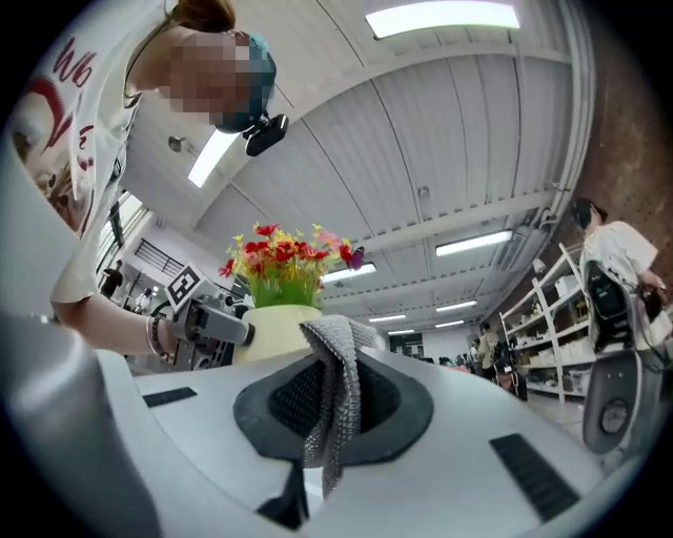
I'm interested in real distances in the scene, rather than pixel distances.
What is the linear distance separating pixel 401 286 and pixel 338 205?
286.3 centimetres

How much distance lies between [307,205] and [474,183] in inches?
91.15

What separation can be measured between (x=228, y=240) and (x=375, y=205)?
286.9cm

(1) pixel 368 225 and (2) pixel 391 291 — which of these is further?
(2) pixel 391 291

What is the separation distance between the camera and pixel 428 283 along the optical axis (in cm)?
369.6

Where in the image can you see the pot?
[277, 328]

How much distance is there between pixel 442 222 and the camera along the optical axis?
6.766ft

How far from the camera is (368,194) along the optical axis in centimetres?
195.3

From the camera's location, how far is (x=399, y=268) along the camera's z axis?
3365 mm

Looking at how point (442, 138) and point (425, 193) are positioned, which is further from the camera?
point (425, 193)

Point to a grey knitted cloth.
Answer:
[334,399]

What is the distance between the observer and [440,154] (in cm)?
138.2

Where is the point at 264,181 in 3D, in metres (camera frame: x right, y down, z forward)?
(-0.965, -1.129, 1.819)

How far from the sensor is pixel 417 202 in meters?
1.960

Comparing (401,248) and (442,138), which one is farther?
(401,248)

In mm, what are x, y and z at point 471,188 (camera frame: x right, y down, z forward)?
(1785, -1062, 1633)

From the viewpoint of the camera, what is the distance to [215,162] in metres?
1.215

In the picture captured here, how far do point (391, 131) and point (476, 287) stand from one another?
188.03 inches

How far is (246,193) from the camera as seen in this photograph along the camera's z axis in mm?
1973
